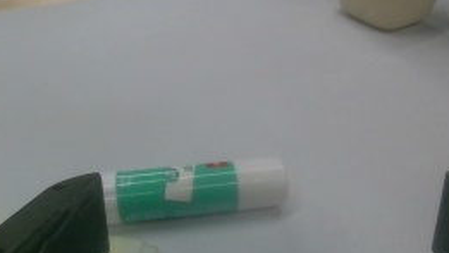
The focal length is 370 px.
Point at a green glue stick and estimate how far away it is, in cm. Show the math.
Location: (159, 193)
Opposite edges: (192, 164), (197, 213)
Size in the image = sqrt((197 - 192)**2 + (213 - 164)**2) = 49 px
Actual size ~ 2.4 cm
Depth = focal length * actual size / size in the image = 370 * 2.4 / 49 = 18.1 cm
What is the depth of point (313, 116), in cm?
26.5
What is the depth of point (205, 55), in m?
0.320
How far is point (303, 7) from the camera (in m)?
0.414
